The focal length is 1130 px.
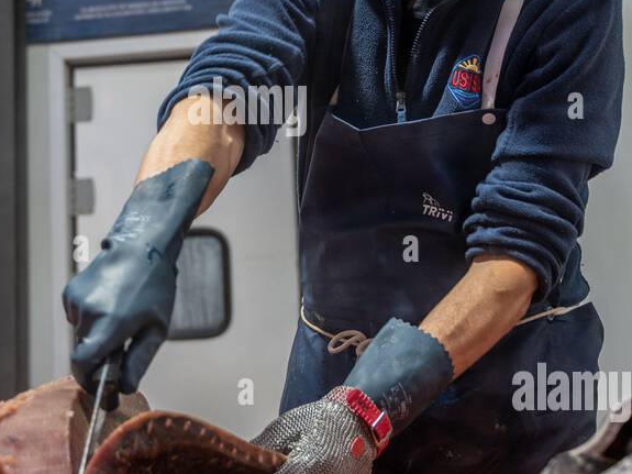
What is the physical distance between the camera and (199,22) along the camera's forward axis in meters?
4.72

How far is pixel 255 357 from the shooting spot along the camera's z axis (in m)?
4.62

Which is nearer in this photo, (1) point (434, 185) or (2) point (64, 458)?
(2) point (64, 458)

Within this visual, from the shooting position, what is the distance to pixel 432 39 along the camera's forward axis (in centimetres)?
179

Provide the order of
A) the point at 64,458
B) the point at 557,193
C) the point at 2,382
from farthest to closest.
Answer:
the point at 2,382
the point at 557,193
the point at 64,458

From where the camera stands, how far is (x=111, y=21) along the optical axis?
15.6 feet

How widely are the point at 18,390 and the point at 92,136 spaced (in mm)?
1093

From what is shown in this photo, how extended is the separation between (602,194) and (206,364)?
173 centimetres

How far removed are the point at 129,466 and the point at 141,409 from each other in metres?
0.43

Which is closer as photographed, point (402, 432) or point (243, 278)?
point (402, 432)

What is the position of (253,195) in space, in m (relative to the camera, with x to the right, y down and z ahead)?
(-0.26, -0.17, 4.66)

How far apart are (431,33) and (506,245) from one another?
0.37 metres

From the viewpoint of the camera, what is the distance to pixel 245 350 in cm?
463

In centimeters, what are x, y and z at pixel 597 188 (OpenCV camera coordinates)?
(111, -20, 457)

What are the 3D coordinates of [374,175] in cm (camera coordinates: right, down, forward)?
(9, -10, 182)

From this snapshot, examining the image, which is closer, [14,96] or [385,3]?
[385,3]

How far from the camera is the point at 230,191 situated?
15.2 feet

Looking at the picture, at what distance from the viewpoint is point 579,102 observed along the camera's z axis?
1.71 metres

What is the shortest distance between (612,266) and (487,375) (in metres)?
2.84

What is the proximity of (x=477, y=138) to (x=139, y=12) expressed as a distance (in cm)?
323

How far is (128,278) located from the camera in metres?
1.33

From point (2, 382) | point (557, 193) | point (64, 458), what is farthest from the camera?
point (2, 382)

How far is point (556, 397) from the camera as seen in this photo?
1.86 m
